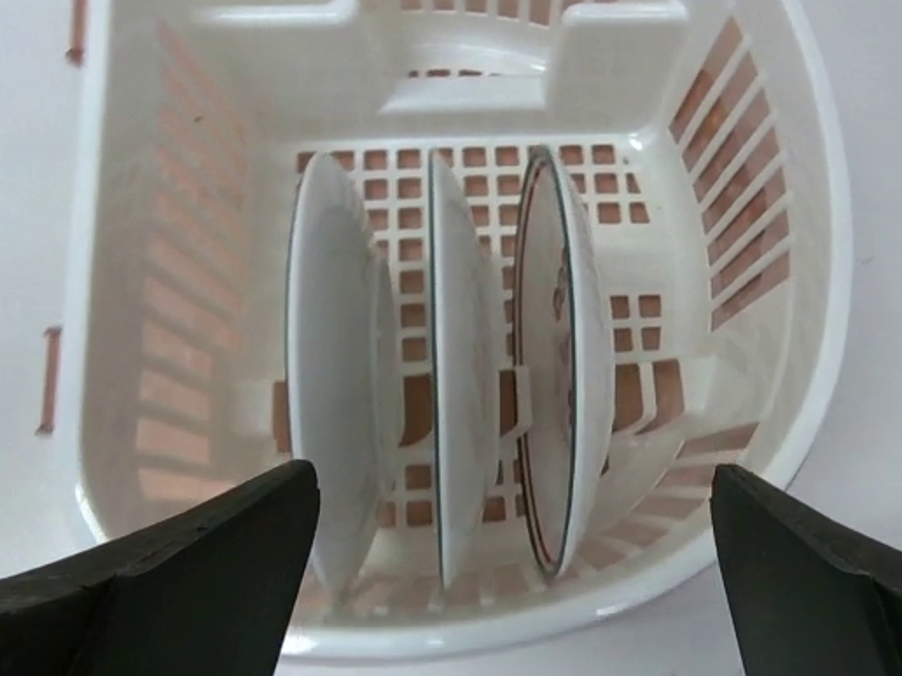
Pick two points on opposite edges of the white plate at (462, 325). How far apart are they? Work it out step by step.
Real span ≈ 14.4 cm
Edges: (459, 183), (471, 546)
Span in pixels = √((471 - 459)² + (546 - 183)²) = 363 px
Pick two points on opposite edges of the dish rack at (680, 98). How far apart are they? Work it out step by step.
Real span ≈ 31.5 cm
Edges: (67, 317), (846, 317)
Span in pixels = 846 - 67 = 779 px
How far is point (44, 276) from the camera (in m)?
0.434
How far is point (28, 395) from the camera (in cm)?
41.9
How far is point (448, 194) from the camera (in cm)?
25.5
